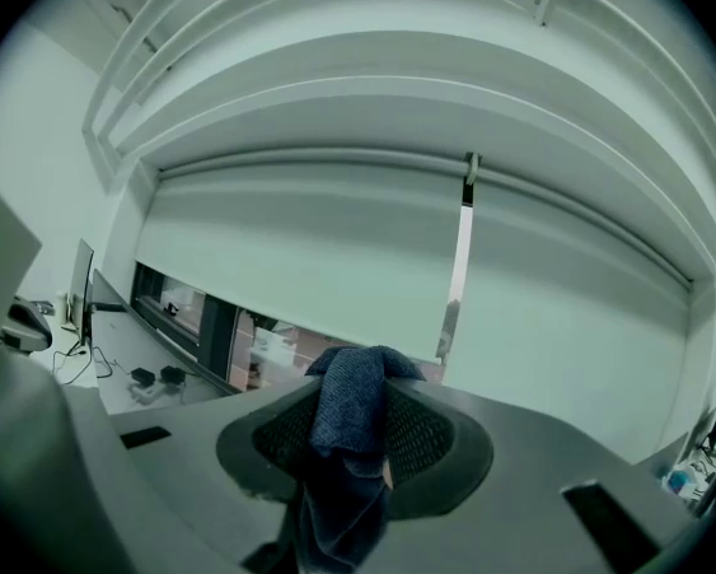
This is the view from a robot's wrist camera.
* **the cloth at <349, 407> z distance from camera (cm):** 8.7
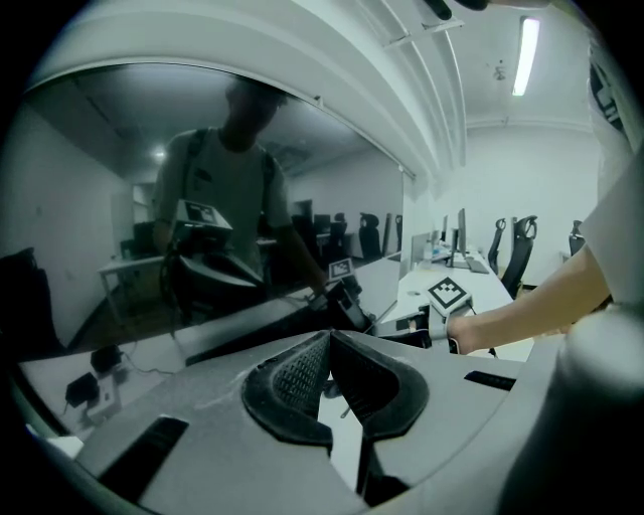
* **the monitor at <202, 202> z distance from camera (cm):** 8.2
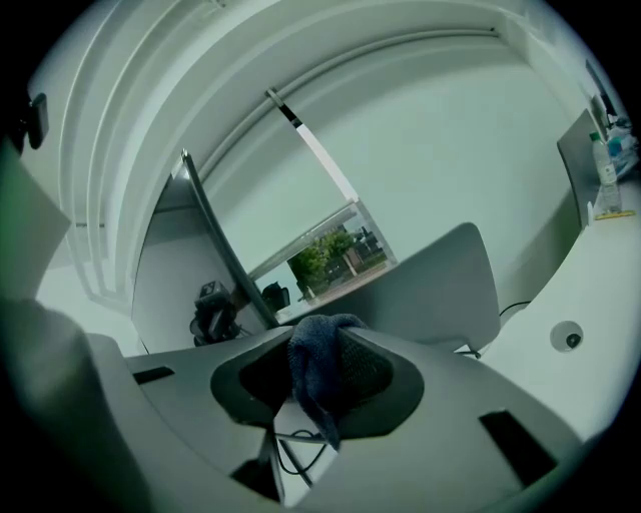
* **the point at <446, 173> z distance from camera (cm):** 37.7
